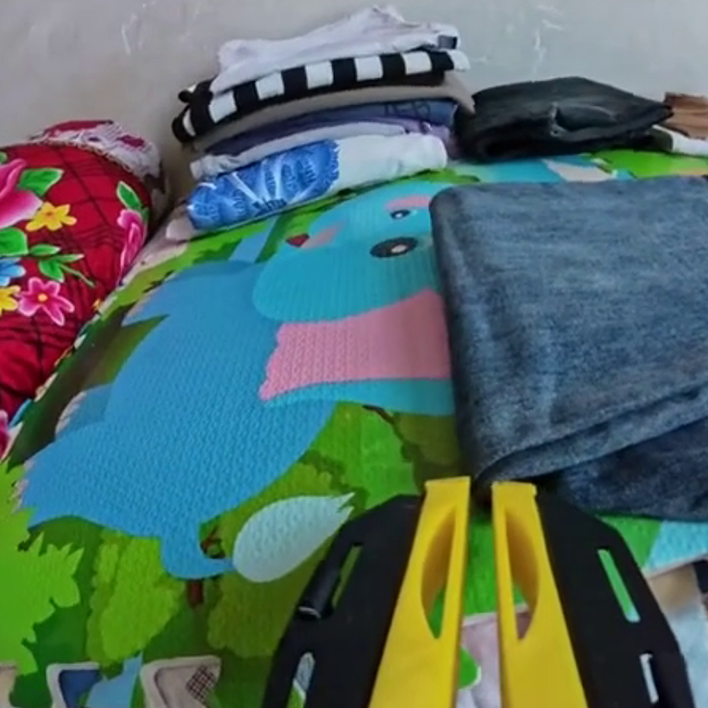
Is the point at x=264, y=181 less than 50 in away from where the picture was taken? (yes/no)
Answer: Yes.
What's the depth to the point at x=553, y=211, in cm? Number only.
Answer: 36.7
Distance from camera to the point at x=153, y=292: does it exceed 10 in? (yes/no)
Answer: Yes.
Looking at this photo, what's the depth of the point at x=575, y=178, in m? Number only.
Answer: 0.585
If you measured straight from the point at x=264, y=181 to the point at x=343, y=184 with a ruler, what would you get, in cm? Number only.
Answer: 12.1
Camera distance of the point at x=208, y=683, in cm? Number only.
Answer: 18.3
